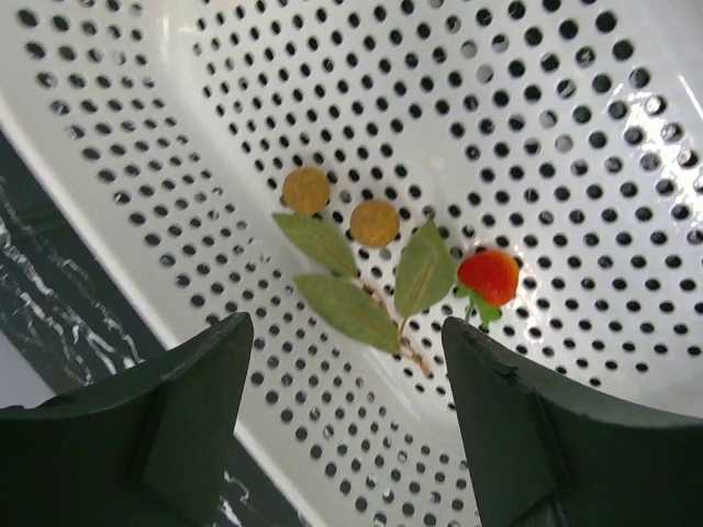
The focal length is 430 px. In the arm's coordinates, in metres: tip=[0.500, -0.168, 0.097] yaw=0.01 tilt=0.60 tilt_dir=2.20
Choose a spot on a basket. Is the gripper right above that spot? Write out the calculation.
Basket: pixel (535, 125)
Spot straight below the gripper: (404, 253)
Gap right in the picture ~ 0.051 m
Gap up in the picture ~ 0.063 m
Picture right, in the arm's axes = (cos(yaw), sin(yaw)) = (cos(0.01), sin(0.01)) = (1.000, 0.010)
Picture up, in the arm's axes = (-sin(yaw), cos(yaw)) = (-0.010, 1.000)
Move = gap right * picture right + gap up * picture up = 0.051 * (1.000, 0.010) + 0.063 * (-0.010, 1.000) = (0.050, 0.064) m
Goal = tip + move = (0.500, -0.168) + (0.050, 0.064) = (0.550, -0.104) m
Distance to move = sqrt(0.050**2 + 0.064**2) = 0.081 m
Lined up (within 0.02 m)? 0.081 >= 0.02, so no
